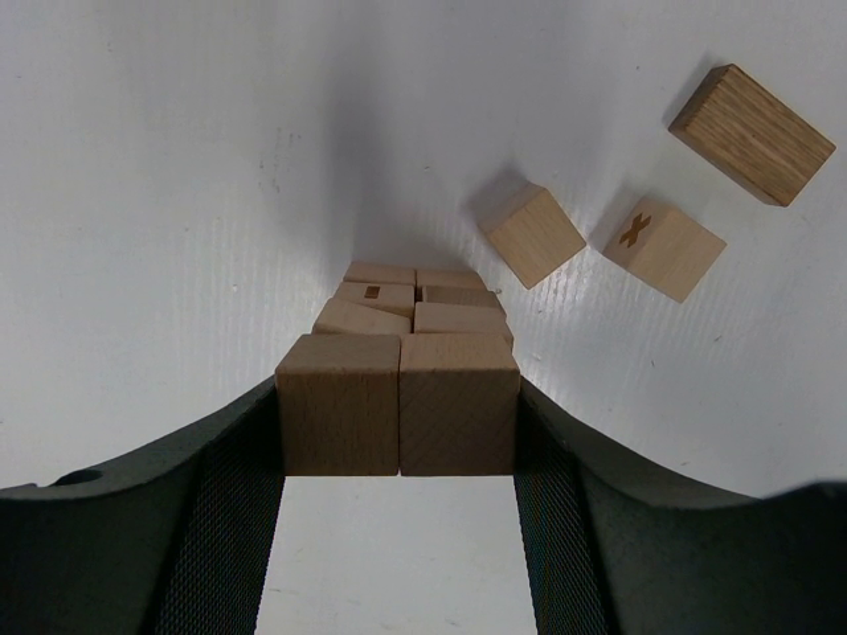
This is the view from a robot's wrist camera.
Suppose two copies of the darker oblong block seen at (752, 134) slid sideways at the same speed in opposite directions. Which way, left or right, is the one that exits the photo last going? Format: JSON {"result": "left"}
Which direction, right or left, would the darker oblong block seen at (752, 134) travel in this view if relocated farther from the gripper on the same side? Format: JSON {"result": "right"}
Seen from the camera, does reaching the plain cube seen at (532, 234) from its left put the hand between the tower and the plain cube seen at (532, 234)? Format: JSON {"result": "yes"}
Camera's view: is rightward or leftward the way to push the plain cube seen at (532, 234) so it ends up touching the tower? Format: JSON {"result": "leftward"}
